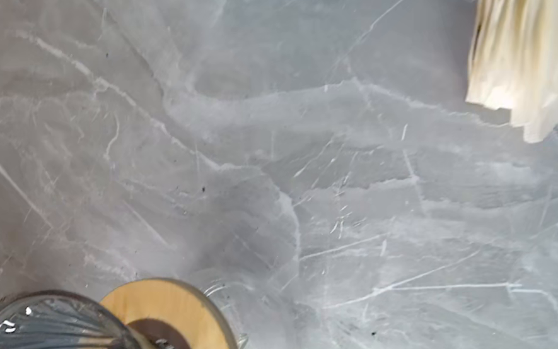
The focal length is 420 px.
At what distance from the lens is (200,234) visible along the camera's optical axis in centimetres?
36.0

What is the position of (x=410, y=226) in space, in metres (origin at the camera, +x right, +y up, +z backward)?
(0.098, -0.037, -0.316)

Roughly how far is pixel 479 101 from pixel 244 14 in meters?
0.204

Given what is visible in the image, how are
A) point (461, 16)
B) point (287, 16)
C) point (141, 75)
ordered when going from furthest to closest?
point (141, 75), point (287, 16), point (461, 16)

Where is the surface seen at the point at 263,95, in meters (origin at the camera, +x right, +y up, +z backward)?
(-0.013, 0.062, -0.362)

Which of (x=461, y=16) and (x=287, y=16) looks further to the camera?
(x=287, y=16)

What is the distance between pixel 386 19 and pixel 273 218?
0.173m

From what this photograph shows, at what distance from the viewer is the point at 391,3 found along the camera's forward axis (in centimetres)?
34.4

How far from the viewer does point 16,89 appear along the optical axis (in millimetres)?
435

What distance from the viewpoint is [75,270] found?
388 mm

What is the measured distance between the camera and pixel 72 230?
0.395m

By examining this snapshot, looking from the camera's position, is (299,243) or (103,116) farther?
(103,116)

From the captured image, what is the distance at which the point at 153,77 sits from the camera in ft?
1.293

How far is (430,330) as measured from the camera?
0.992 ft

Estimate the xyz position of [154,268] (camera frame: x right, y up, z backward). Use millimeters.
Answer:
(-109, -77, -367)

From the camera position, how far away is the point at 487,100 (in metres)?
0.301

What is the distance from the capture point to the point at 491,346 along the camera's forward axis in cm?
29.1

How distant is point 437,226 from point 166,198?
225 mm

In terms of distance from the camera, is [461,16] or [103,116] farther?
[103,116]

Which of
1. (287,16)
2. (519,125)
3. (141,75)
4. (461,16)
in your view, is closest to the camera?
(519,125)

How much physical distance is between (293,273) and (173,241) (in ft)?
0.358

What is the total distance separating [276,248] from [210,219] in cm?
6.3

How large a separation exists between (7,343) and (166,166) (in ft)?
0.674
